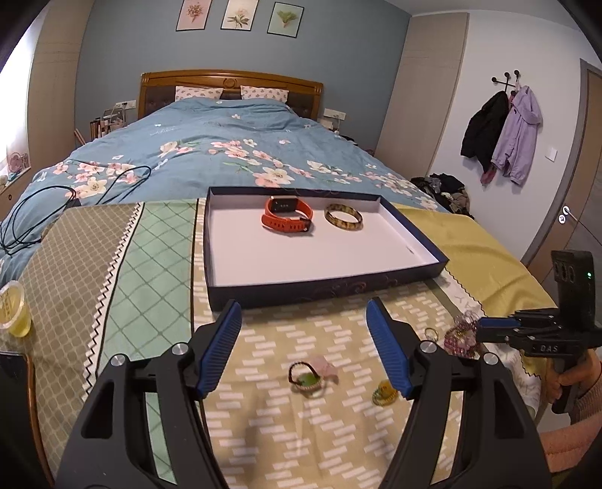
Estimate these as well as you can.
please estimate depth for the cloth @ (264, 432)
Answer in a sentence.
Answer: I'd say 112 mm.
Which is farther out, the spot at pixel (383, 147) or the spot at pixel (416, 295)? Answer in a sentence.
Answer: It would be the spot at pixel (383, 147).
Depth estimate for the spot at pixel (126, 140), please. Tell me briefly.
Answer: About 792 mm from the camera.
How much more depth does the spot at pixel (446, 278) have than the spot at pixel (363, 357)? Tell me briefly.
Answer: Estimated 119 mm.
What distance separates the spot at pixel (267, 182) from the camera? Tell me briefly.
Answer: Estimated at 560 mm.
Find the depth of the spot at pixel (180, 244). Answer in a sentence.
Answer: It's 239 mm away.
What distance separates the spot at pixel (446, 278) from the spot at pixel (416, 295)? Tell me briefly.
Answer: Estimated: 88 mm.
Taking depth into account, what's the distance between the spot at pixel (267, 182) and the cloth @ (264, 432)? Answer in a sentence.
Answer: They're about 528 mm apart.
